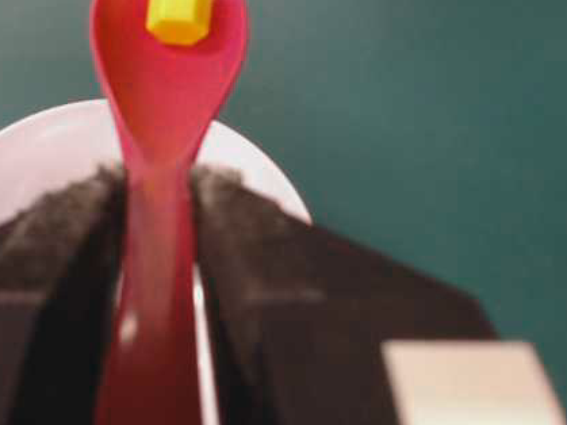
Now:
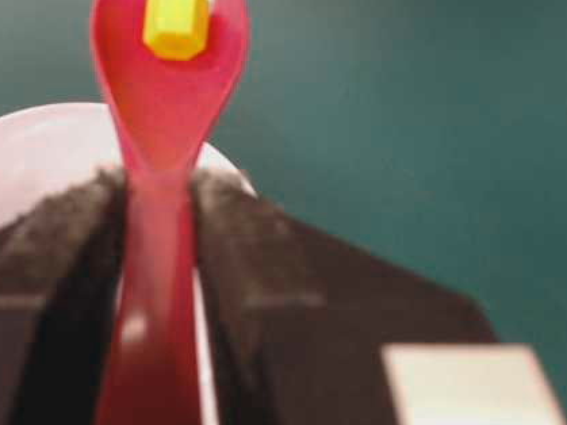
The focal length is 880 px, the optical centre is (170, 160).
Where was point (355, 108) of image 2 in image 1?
[382, 69]
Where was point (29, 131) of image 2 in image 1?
[42, 134]
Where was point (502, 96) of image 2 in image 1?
[538, 38]
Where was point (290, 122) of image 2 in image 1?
[315, 91]
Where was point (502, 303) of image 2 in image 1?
[559, 257]
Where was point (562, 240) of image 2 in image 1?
out of view
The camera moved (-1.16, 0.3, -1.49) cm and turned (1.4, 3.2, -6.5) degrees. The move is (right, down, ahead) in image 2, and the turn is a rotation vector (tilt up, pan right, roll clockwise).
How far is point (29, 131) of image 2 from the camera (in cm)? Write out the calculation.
Match in image 1: (42, 134)
Lens distortion: small
Without the rotation = (42, 134) rotated by (-1.4, -3.2, 6.5) degrees = (-6, 138)
Parallax in x = -6 - 29 = -35 px
Pixels from centre = -6 - 170 = -176 px
Depth = (focal length · move right - pixels from centre · move ahead) / parallax = (880 · (-1.16) - (-176) · (-1.49)) / (-35) = (-1020.8 - 262.24) / (-35) = -1283.04 / (-35) = 36.7 cm
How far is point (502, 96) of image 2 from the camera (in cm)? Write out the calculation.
Match in image 1: (538, 38)
Lens distortion: small
Without the rotation = (538, 38) rotated by (-1.4, -3.2, 6.5) degrees = (491, 101)
Parallax in x = 491 - 502 = -11 px
Pixels from centre = 491 - 170 = 321 px
Depth = (focal length · move right - pixels from centre · move ahead) / parallax = (880 · (-1.16) - 321 · (-1.49)) / (-11) = (-1020.8 - (-478.29)) / (-11) = -542.51 / (-11) = 49.3 cm
